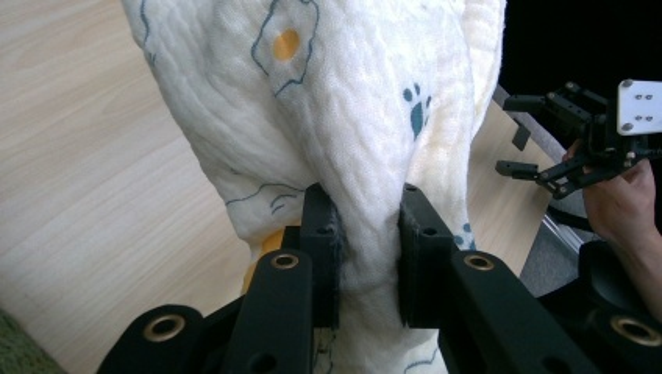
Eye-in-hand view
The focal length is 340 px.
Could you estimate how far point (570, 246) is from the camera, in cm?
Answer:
I'd estimate 147.7cm.
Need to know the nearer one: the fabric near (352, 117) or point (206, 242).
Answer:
It looks like the fabric near (352, 117) is nearer.
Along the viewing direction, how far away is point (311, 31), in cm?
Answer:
I'd say 8.0cm.
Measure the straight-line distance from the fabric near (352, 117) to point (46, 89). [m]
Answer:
~0.312m
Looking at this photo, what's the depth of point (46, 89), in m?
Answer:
Approximately 0.274m.
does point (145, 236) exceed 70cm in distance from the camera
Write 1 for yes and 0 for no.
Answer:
0
